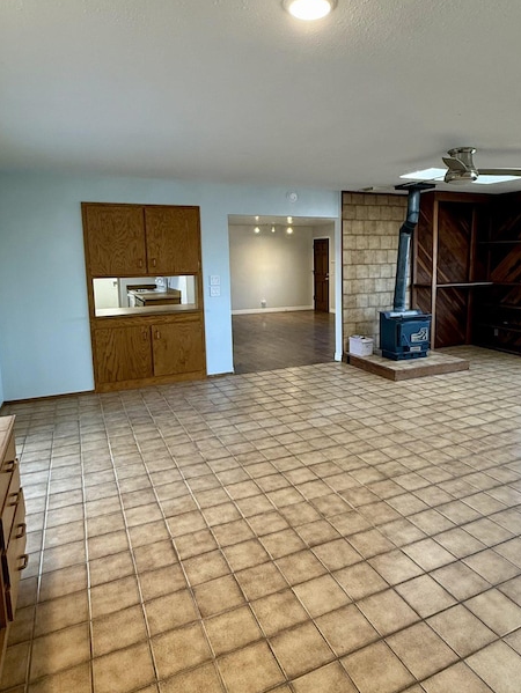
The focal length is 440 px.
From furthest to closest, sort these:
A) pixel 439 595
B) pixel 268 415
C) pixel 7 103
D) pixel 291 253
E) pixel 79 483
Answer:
1. pixel 291 253
2. pixel 268 415
3. pixel 79 483
4. pixel 7 103
5. pixel 439 595

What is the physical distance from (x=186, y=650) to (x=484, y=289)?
7074 millimetres

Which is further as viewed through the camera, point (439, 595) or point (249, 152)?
point (249, 152)

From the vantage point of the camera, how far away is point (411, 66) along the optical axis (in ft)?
6.45

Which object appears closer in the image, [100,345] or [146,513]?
[146,513]

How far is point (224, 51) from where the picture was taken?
6.10ft

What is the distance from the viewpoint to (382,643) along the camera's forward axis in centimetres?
182

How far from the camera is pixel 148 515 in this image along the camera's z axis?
2.80 metres

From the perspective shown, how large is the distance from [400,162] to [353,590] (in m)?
3.82

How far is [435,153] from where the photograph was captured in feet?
12.6

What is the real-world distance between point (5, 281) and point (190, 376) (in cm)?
229

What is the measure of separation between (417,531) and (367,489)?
50 cm

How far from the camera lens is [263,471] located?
3266mm

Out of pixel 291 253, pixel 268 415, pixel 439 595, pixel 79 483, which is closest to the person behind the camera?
pixel 439 595

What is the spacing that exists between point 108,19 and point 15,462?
6.58 ft

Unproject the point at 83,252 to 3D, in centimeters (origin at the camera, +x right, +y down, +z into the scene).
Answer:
(-197, -108, 505)

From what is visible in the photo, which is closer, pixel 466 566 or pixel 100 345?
pixel 466 566

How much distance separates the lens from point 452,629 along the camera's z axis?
6.09ft

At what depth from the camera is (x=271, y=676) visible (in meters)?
1.72

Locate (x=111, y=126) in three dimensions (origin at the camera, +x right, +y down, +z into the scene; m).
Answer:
(-1.03, -1.54, 3.04)

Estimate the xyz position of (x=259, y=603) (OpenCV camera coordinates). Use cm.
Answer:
(1, 115, 207)

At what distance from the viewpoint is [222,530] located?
2.60 metres

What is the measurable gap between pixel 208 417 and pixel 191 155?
2470mm
